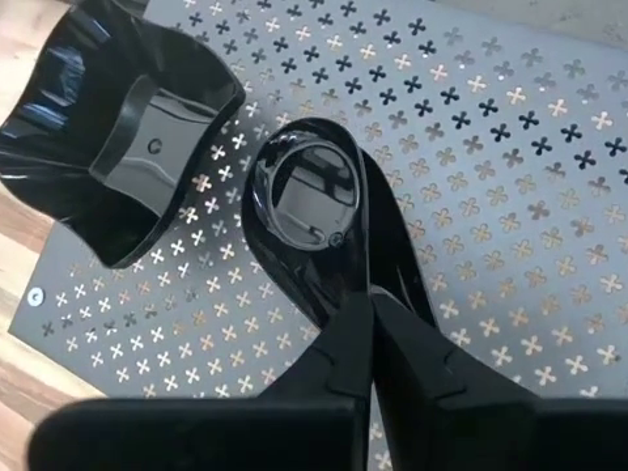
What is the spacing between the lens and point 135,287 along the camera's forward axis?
204 mm

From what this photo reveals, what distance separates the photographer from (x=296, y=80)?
0.628ft

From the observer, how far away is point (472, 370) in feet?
0.21

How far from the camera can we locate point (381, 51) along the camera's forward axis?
0.18 meters

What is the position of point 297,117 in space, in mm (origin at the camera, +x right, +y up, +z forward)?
(-7, 52, 190)

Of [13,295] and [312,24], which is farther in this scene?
[13,295]

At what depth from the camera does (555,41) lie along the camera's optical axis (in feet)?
0.53

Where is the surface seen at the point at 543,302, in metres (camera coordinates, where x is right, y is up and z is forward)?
(0.084, -0.025, 0.153)

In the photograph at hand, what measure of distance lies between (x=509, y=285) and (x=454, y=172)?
0.05m

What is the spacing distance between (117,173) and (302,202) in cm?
10.6

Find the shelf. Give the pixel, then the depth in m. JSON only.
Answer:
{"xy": [539, 170], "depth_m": 0.158}

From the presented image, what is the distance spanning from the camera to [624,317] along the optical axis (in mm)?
144

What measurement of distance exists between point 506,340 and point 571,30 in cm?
12.4

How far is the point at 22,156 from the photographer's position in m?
0.18

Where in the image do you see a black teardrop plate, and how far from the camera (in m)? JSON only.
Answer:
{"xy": [319, 208], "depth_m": 0.132}

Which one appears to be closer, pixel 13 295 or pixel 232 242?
pixel 232 242

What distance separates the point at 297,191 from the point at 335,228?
1.9 centimetres

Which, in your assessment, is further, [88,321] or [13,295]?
[13,295]

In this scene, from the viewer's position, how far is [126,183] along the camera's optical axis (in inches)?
7.59
